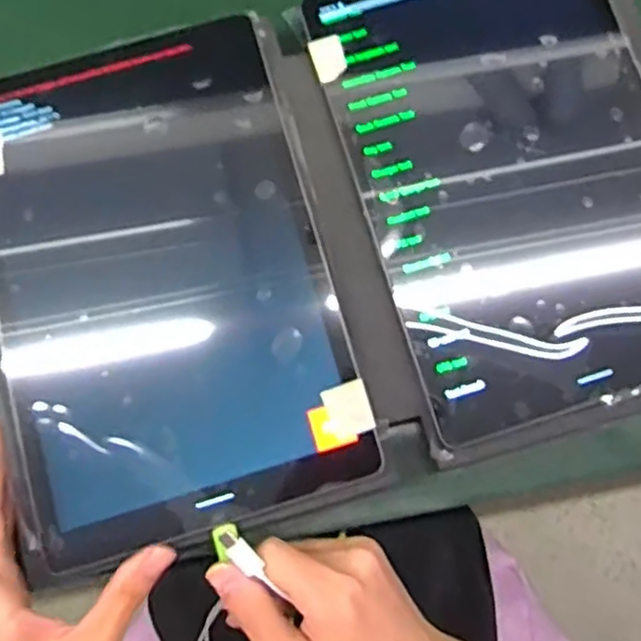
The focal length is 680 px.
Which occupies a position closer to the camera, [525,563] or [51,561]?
[51,561]

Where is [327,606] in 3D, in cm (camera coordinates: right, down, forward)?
(0.4, 12.7, 32.1)

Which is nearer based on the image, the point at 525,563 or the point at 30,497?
the point at 30,497

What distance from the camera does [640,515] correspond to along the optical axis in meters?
1.055

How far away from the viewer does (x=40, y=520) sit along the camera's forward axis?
1.127 ft

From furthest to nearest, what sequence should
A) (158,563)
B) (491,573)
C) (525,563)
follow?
(525,563) > (491,573) > (158,563)

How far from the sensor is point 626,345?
13.13 inches

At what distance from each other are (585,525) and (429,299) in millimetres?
882

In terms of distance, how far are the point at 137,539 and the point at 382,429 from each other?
127mm

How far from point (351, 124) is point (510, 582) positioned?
1.343 ft

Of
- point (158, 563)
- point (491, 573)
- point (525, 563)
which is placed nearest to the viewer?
point (158, 563)

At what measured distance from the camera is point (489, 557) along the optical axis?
1.927 ft

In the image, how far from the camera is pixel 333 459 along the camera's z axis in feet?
1.114

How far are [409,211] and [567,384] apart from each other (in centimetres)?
11.8

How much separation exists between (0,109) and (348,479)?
26.5 cm

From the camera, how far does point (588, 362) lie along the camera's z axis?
337 mm

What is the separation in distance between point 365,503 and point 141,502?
0.112 metres

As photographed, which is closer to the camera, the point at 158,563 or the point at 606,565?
the point at 158,563

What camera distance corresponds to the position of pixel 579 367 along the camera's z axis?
0.337 metres

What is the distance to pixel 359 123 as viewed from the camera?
354mm

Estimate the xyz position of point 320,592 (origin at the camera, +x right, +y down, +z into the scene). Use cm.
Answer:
(0.1, 12.2, 32.3)

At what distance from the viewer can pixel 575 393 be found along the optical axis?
336 mm

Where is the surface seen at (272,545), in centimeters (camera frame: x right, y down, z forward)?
(-2.2, 10.5, 33.7)
